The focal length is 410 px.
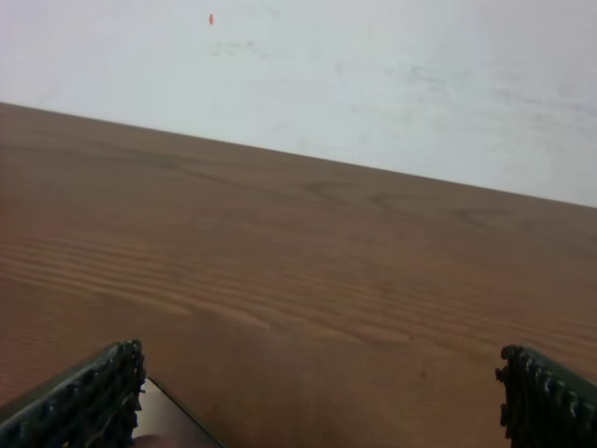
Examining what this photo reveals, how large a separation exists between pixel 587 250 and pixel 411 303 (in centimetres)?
29.6

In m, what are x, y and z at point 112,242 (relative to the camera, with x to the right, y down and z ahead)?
(-0.170, 0.017, 0.387)

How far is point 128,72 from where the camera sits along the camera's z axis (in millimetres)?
584

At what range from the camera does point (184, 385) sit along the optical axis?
0.269 metres

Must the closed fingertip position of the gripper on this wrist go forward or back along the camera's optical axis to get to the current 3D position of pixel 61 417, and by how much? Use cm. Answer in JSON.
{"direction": "back", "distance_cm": 2.5}

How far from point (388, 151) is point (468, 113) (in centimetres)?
12.2

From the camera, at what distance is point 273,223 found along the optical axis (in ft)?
1.466

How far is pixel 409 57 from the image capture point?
1.721 feet

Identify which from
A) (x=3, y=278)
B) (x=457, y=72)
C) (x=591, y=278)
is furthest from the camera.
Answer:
(x=457, y=72)

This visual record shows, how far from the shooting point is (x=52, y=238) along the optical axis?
38.1 cm

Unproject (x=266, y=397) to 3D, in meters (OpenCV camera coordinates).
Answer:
(-0.020, 0.114, 0.268)

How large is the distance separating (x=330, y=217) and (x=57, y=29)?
449mm

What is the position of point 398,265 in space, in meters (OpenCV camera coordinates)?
(0.103, 0.043, 0.407)

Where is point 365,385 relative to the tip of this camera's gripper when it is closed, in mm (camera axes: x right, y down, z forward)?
(40, 80, 187)

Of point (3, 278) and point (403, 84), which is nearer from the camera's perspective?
point (3, 278)

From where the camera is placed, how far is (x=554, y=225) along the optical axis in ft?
1.732

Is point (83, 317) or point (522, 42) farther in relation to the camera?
point (522, 42)

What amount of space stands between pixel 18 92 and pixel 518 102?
71.7 cm

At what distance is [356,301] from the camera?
0.354m

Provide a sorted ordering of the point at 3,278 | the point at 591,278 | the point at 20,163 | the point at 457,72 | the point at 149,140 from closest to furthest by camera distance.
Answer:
1. the point at 3,278
2. the point at 591,278
3. the point at 20,163
4. the point at 457,72
5. the point at 149,140

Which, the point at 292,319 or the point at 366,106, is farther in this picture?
the point at 366,106

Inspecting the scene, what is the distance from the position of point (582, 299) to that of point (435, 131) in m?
0.292

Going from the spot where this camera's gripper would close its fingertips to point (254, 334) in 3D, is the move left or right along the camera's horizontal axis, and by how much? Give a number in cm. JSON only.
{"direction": "left", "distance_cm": 4.0}

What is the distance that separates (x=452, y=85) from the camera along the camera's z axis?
0.535 meters

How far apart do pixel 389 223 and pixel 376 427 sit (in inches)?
10.44

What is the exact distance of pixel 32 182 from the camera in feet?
1.497

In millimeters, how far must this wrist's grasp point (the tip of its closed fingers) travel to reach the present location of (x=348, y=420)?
190
